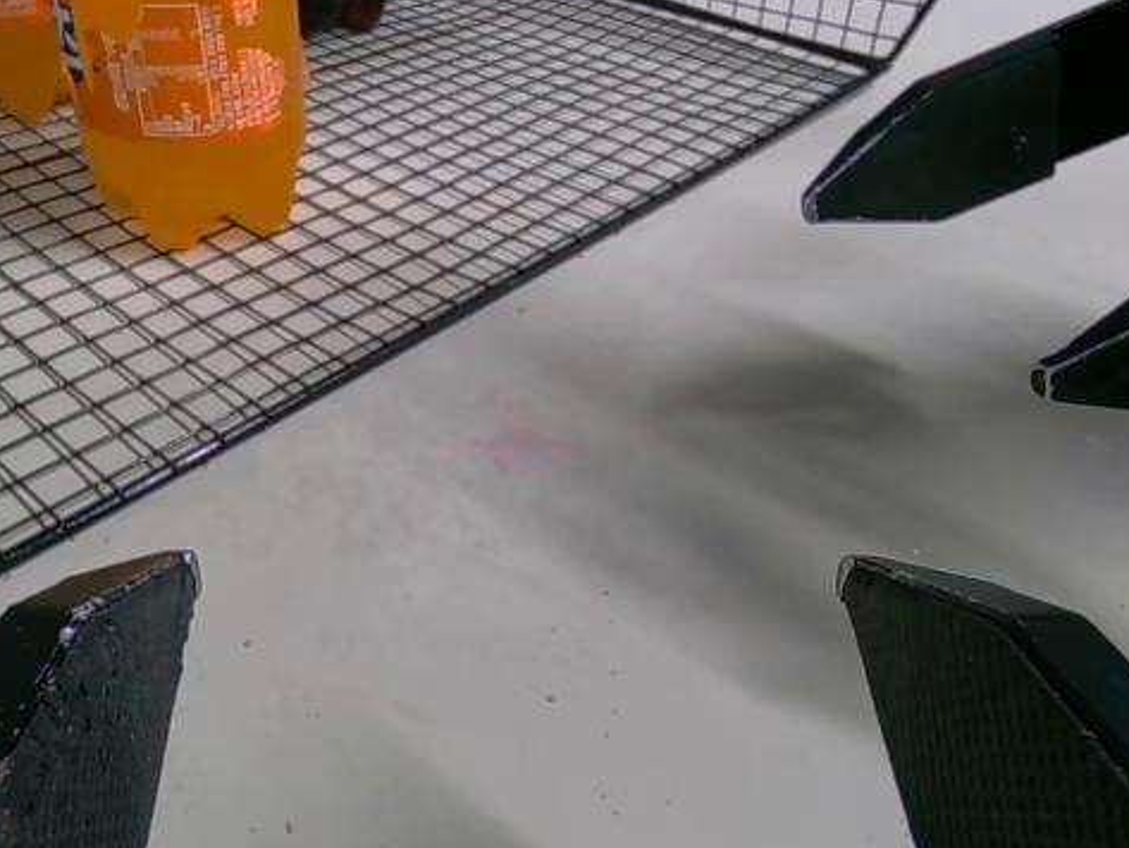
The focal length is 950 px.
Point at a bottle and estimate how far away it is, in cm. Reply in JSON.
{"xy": [180, 25], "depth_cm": 22.5}
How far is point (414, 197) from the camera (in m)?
0.300
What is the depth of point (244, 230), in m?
0.281
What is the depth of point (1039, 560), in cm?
18.7
